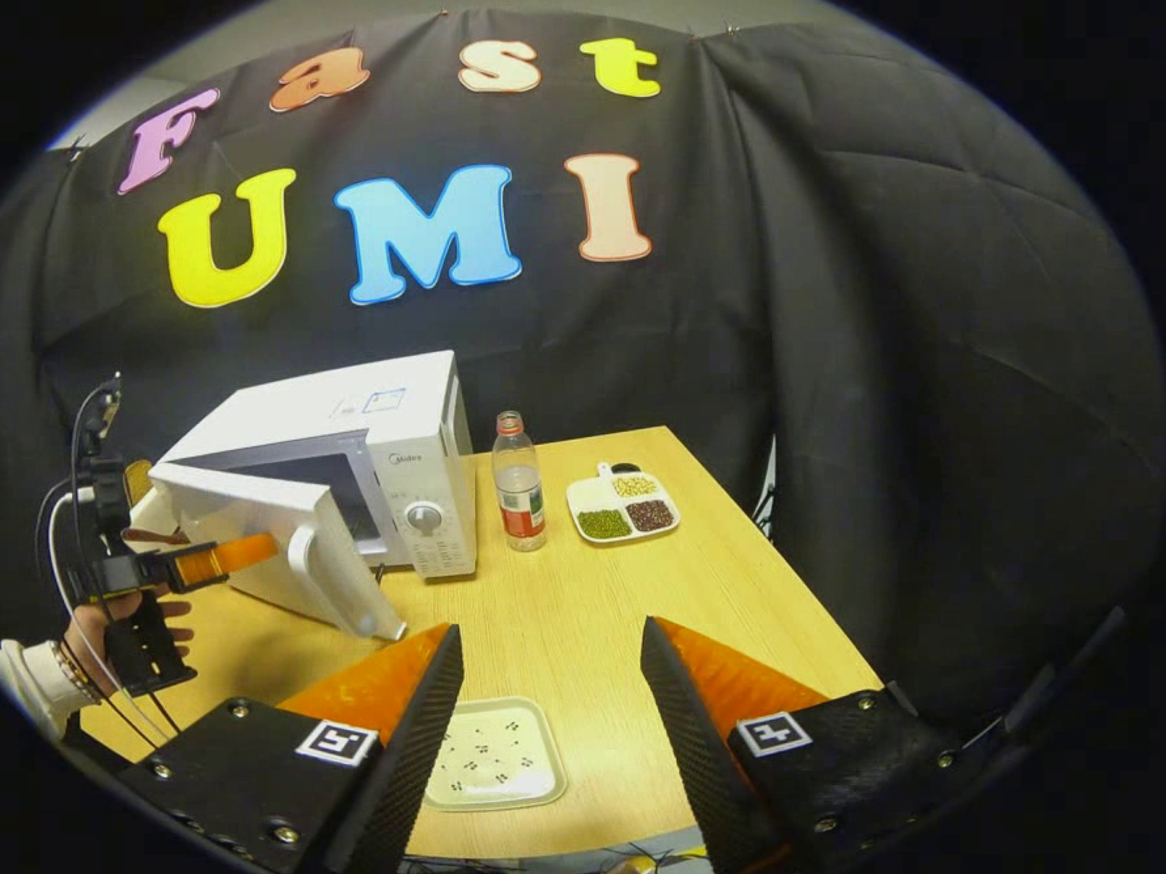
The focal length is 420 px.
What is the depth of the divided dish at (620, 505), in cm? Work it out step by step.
Physical size ≈ 15.2 cm
Edges: (570, 512), (666, 490)
Apparent size = √((666 − 570)² + (512 − 490)²) = 98 px
Distance = focal length × physical size / apparent size = 420 × 15.2 / 98 = 65.1 cm
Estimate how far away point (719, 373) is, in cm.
87.1
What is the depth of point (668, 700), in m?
0.10
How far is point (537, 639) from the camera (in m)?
0.44
